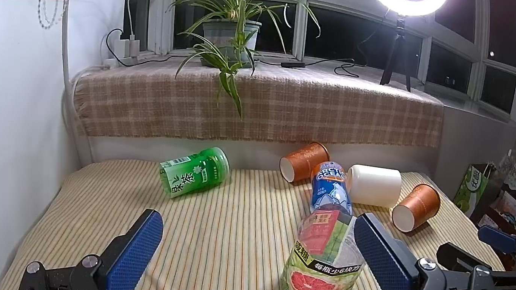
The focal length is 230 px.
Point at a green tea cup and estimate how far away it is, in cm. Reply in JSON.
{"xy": [195, 177], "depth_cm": 38.4}
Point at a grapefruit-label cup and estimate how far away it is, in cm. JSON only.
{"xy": [322, 267], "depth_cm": 18.3}
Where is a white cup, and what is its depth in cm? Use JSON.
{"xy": [375, 185], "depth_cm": 36.9}
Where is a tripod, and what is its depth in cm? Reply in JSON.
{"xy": [399, 39], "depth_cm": 50.8}
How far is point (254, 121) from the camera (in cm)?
46.7
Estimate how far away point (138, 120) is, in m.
0.442
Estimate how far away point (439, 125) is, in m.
0.497
